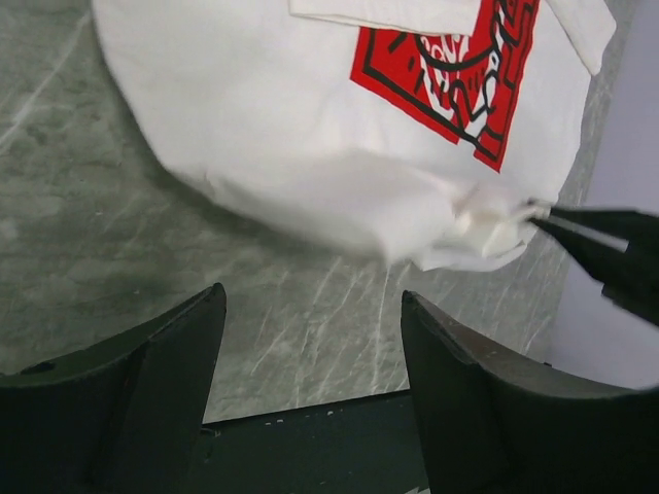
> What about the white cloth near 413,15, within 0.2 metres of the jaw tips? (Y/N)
N
